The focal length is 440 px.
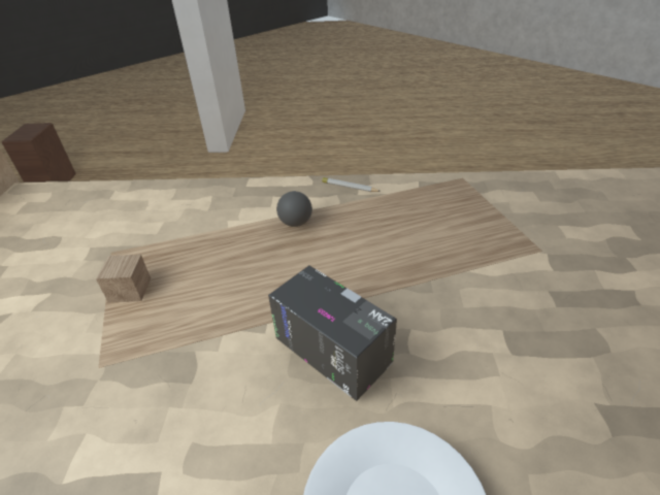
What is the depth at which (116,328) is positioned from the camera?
553 millimetres

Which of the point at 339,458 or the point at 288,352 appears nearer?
the point at 339,458

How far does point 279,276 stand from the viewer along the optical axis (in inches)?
24.18

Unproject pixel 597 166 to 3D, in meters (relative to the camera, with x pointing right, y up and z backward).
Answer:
(1.281, 0.388, -2.091)

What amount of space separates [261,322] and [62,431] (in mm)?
235

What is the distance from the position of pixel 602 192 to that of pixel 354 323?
561mm

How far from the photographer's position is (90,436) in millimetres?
444

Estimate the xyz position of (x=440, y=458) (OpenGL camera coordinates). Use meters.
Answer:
(0.102, -0.194, -0.402)

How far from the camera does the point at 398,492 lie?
0.389 m

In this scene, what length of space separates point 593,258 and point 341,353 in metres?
0.419

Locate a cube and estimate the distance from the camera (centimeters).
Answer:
(124, 278), 56.1 centimeters

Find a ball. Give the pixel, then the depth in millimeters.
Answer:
(294, 208), 663 millimeters

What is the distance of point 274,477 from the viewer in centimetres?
40.6

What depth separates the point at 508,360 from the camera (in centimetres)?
49.5

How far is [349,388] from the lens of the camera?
458 millimetres

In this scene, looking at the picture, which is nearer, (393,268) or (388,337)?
(388,337)

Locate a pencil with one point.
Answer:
[349, 185]

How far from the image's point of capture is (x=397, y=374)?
0.486 m

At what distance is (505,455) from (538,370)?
0.368 ft

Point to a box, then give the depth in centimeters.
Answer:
(333, 330), 43.8 centimeters

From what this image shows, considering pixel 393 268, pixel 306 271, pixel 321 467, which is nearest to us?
pixel 321 467
